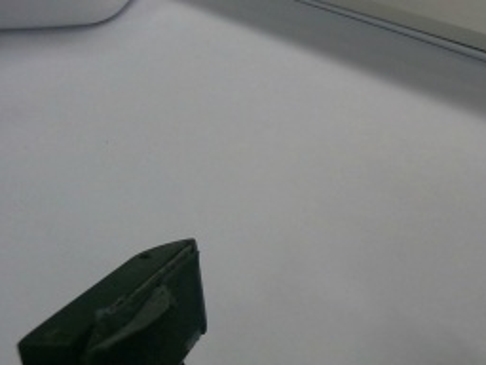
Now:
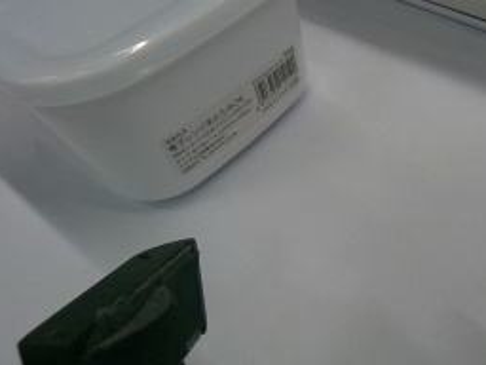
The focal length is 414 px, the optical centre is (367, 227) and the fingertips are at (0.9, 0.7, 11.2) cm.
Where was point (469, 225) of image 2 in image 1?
[469, 242]
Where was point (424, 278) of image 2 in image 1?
[428, 292]
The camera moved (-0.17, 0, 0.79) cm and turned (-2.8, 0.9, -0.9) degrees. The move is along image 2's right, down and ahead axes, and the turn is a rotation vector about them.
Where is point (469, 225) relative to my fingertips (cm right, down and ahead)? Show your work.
In image 1: (469, 242)
Lens distortion: small
Without the rotation = (469, 242) rotated by (2.8, -0.9, 0.9) degrees = (462, 223)
Disparity in x = 462 - 469 = -7 px, too small to triangulate
Estimated depth ≈ 15.5 cm
Right of the camera = (x - centre x) · depth / focal length = (469 - 367) · 15.5 / 414 = 3.8 cm
Down from the camera = (y - centre y) · depth / focal length = (225 - 227) · 15.5 / 414 = -0.1 cm
Offset = (right, down, depth) - fingertips = (3.8, -0.1, 15.5) - (0.9, 0.7, 11.2) = (2.9, -0.8, 4.3) cm
Between the fingers? no
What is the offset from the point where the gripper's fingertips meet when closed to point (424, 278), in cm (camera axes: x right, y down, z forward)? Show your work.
In image 1: (428, 292)
Lens distortion: small
Without the rotation = (428, 292) rotated by (2.8, -0.9, 0.9) degrees = (420, 272)
Disparity in y = 272 - 278 = -6 px, too small to triangulate
Estimated depth ≈ 14.4 cm
Right of the camera = (x - centre x) · depth / focal length = (424 - 367) · 14.4 / 414 = 2.0 cm
Down from the camera = (y - centre y) · depth / focal length = (278 - 227) · 14.4 / 414 = 1.8 cm
Offset = (right, down, depth) - fingertips = (2.0, 1.8, 14.4) - (0.9, 0.7, 11.2) = (1.1, 1.1, 3.2) cm
Between the fingers? no
